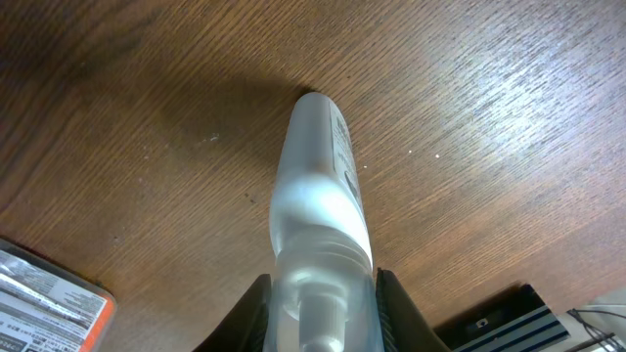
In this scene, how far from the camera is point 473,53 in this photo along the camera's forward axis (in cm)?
16.6

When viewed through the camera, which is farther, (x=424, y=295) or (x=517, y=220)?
(x=424, y=295)

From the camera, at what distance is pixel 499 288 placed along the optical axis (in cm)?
26.0

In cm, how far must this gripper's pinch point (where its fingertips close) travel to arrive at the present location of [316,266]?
1.7

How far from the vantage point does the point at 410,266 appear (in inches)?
9.54

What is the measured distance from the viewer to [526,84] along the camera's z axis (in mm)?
175

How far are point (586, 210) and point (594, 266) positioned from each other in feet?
0.211

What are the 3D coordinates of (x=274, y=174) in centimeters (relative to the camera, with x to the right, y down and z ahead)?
(-2.2, 0.0, 19.8)

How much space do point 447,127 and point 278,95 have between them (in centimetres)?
10.0

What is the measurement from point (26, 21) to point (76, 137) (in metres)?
0.060

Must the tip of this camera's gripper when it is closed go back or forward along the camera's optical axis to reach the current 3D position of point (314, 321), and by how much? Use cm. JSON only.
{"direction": "back", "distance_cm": 2.0}

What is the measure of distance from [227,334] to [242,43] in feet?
0.457

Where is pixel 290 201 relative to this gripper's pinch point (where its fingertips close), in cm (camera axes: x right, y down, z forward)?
(-0.6, -2.6, 0.6)

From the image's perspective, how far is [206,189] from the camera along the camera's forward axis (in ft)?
0.660

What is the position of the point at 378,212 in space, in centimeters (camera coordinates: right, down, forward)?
(4.6, 2.6, 21.6)

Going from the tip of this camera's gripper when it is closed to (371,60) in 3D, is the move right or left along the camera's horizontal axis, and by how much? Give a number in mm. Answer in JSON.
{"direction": "right", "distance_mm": 32}

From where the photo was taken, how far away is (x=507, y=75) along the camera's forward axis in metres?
0.172

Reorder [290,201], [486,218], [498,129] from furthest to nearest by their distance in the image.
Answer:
[486,218] → [498,129] → [290,201]

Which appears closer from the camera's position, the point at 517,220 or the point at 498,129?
the point at 498,129

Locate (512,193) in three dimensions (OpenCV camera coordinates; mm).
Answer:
(136, 12, 212)

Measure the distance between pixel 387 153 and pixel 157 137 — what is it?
0.445ft

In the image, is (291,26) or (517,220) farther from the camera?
(517,220)

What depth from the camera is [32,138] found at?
180mm

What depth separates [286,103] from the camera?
0.175m

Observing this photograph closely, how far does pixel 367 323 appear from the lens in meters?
0.079

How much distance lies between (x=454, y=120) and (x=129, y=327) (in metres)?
0.298

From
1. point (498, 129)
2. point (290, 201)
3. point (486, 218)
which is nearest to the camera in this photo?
point (290, 201)
